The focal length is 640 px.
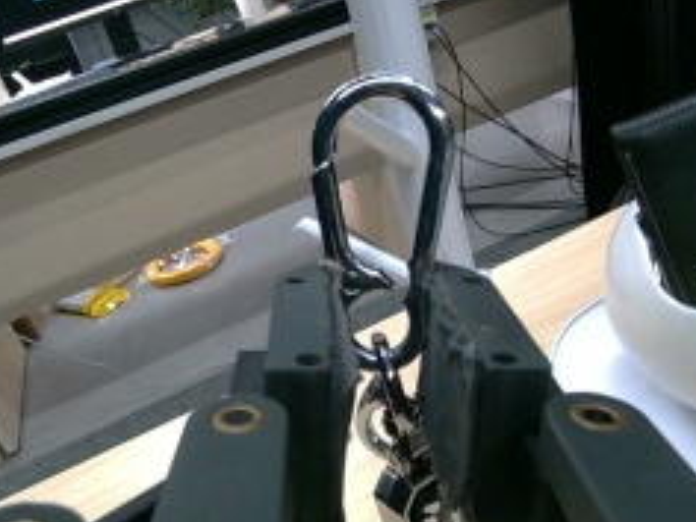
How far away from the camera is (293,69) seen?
1.548 metres

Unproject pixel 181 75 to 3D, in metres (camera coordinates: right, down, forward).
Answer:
(-0.256, -0.285, 0.977)

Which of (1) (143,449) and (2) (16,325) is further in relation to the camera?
(2) (16,325)

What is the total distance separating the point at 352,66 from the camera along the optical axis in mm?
1617

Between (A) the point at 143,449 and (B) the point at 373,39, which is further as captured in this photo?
(A) the point at 143,449

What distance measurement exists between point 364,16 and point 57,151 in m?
1.372

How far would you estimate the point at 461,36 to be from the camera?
68.77 inches

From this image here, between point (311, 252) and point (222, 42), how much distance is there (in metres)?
1.246

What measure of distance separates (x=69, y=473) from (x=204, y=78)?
28.51 inches

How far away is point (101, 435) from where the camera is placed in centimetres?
156.9

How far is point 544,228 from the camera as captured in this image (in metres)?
1.900

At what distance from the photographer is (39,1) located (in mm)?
1687

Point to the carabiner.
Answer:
(384, 213)

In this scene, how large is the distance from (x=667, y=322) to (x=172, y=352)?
171.4cm

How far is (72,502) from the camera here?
15.08 inches

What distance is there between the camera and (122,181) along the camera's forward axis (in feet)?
4.828

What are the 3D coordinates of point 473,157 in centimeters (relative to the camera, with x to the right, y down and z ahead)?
(44.4, -36.7, 230.4)

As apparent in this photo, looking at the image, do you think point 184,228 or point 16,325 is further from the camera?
point 16,325
